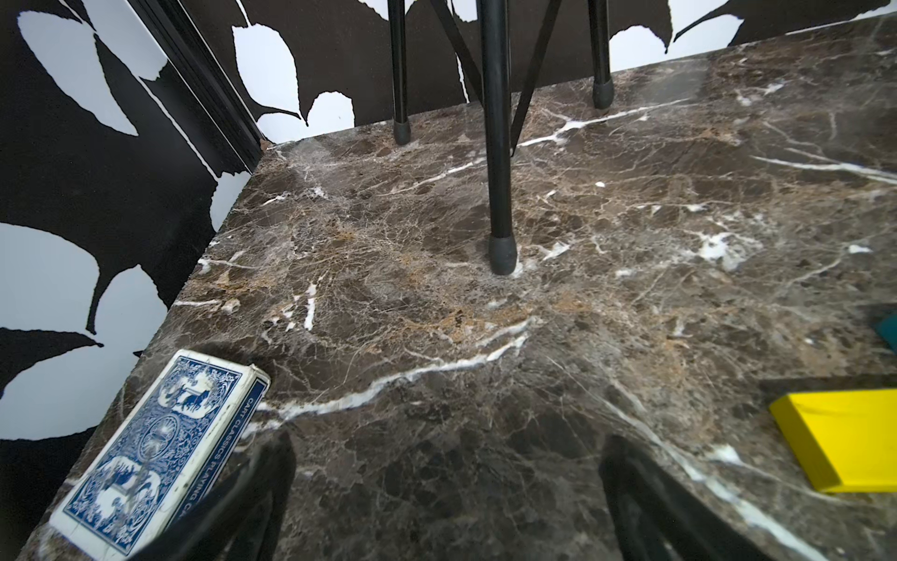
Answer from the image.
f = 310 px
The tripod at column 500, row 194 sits 179 millimeters from the camera.
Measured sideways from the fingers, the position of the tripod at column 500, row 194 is 34 millimeters to the right.
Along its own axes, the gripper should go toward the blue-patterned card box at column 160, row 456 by 142 millimeters to the left and 62 millimeters down.
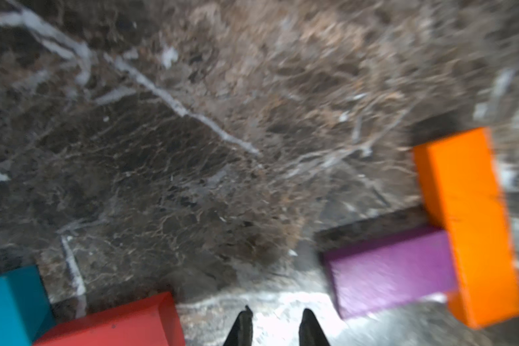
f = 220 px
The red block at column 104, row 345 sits 102 millimeters from the camera.
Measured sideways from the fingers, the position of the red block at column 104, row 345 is 77 millimeters to the left.
